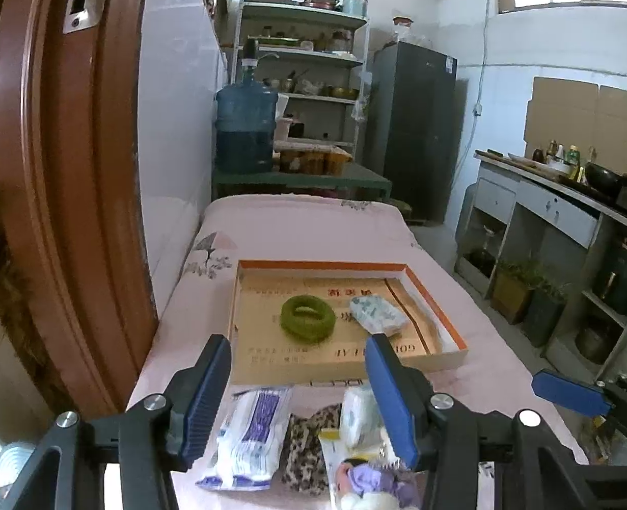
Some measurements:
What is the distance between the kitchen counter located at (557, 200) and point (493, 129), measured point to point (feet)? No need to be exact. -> 4
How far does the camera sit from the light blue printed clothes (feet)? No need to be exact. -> can't see any light blue printed clothes
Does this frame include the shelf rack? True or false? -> true
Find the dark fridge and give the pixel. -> (415, 127)
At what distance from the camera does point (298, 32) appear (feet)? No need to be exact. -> 7
